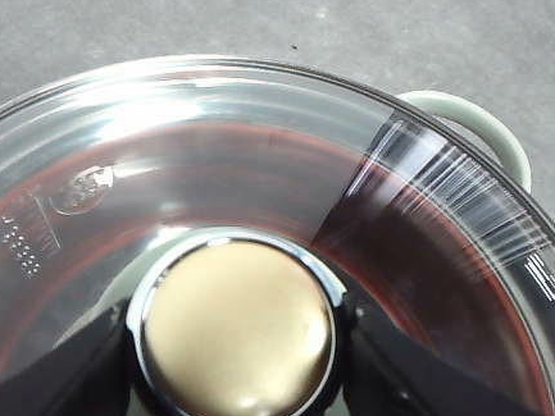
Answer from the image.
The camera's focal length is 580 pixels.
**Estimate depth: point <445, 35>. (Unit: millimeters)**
Somewhere near 442 mm.

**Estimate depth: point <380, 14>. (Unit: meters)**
It's roughly 0.445 m from the lens.

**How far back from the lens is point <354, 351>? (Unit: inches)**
4.3 in, roughly.

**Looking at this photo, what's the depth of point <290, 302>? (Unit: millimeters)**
About 111 mm from the camera.

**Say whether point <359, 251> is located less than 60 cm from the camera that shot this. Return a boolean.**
true

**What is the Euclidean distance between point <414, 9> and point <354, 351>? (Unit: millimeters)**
Straight line: 397 mm.

